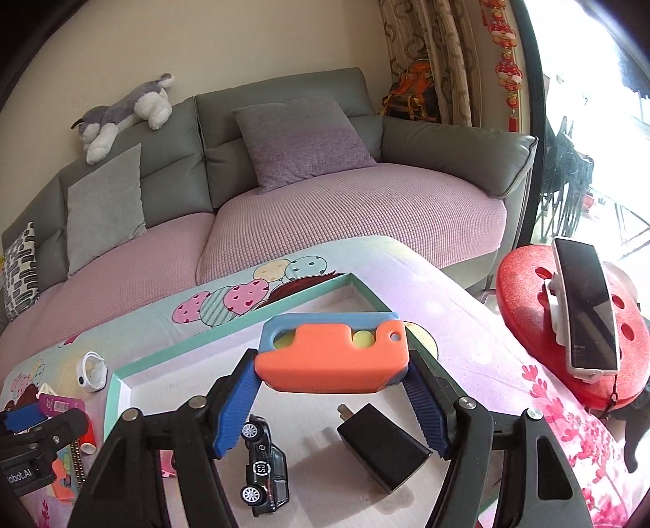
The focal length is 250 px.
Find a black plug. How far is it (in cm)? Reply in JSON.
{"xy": [391, 455], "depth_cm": 10.7}
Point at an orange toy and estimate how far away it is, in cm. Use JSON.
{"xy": [323, 362], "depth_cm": 10.3}
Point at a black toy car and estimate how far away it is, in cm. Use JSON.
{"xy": [265, 492], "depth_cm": 10.5}
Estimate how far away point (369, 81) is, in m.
1.02
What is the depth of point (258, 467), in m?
0.12
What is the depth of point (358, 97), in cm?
89.5
